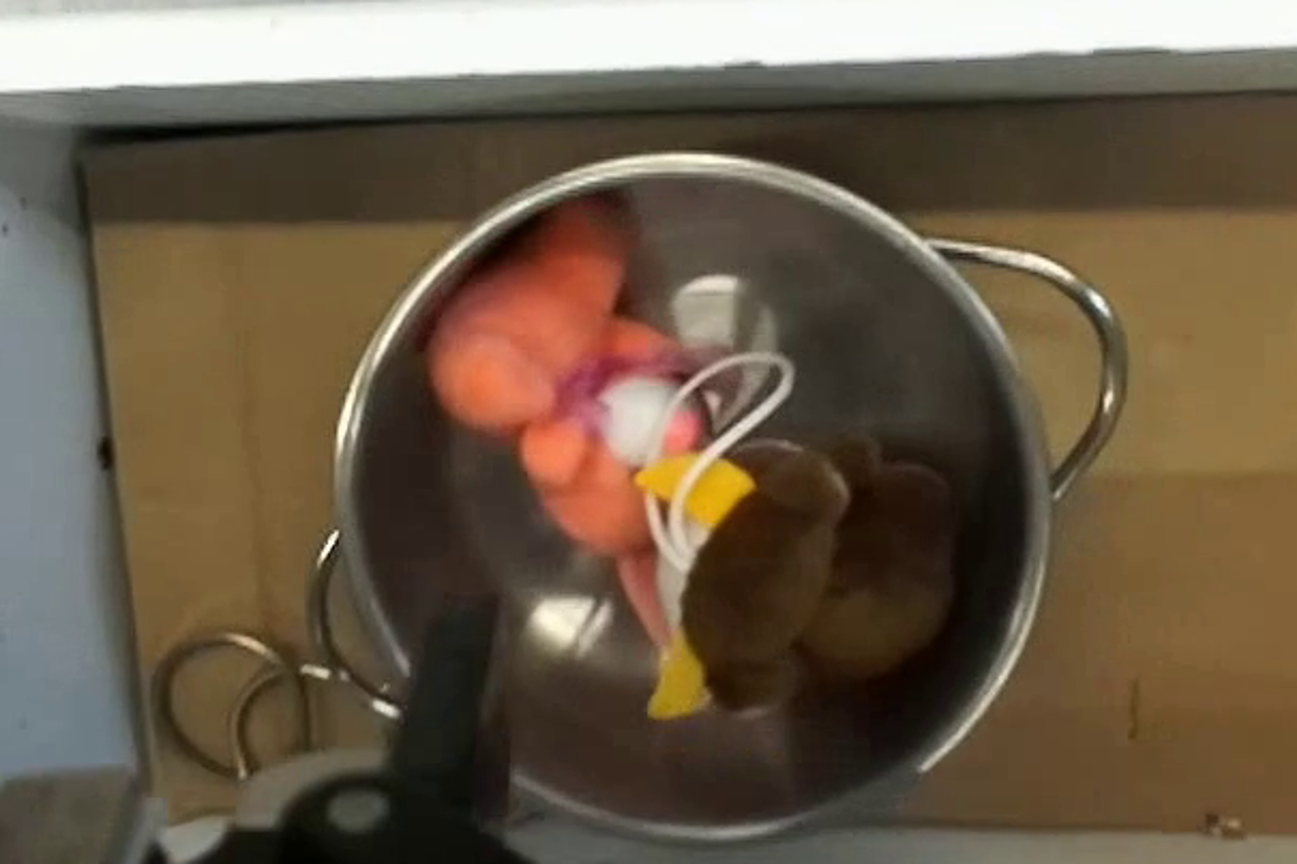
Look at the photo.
I'd like to know the width of the metal pot located at 781,271.
(A) 12.1 centimeters
(B) 38.3 centimeters
(C) 21.6 centimeters
A
What depth does the camera see the metal pot located at 781,271 at?
(A) 17.0 centimeters
(B) 48.1 centimeters
(C) 28.6 centimeters
(D) 10.1 centimeters
C
